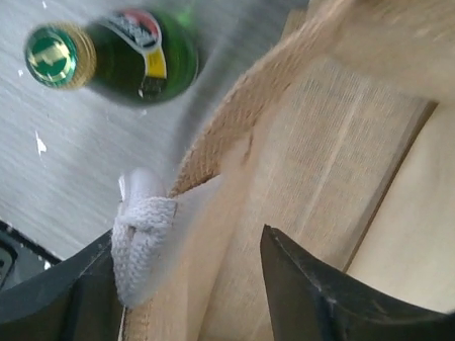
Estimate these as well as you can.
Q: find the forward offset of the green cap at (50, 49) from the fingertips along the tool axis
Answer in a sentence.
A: Depth-wise, along the approach, the green cap at (50, 49) lies in front of the fingers by 6.6 cm.
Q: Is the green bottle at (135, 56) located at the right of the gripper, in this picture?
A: No.
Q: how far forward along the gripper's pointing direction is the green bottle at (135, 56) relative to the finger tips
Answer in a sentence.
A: The forward offset of the green bottle at (135, 56) from the gripper's fingertips along the tool axis is 11.0 cm.
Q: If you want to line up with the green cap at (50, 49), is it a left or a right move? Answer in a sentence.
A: To line up with the green cap at (50, 49), the gripper must shift left.
